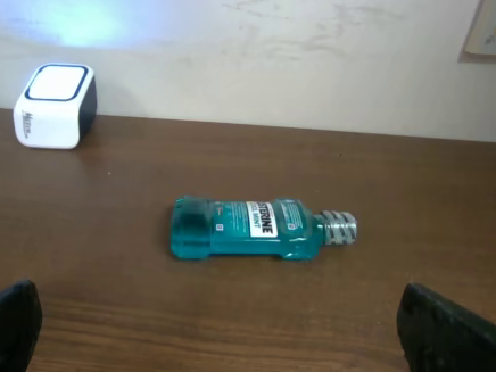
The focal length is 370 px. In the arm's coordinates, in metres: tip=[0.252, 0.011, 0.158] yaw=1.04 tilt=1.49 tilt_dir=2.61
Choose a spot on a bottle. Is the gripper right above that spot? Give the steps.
Bottle: pixel (216, 228)
Spot straight below the gripper: below the image
Gap right in the image ≈ 0.003 m
Gap up in the image ≈ 0.196 m
Image right, in the arm's axes = (cos(yaw), sin(yaw)) = (cos(1.04), sin(1.04)) = (0.506, 0.862)
Image up, in the arm's axes = (-sin(yaw), cos(yaw)) = (-0.862, 0.506)
Move = gap right × image right + gap up × image up = 0.003 × (0.506, 0.862) + 0.196 × (-0.862, 0.506) = (-0.167, 0.102) m
Goal = tip + move = (0.252, 0.011) + (-0.167, 0.102) = (0.085, 0.113) m
Length of the move = √((-0.167)² + 0.102²) = 0.196 m
Lined up (within 0.02 m)? 0.196 ≥ 0.02, so no
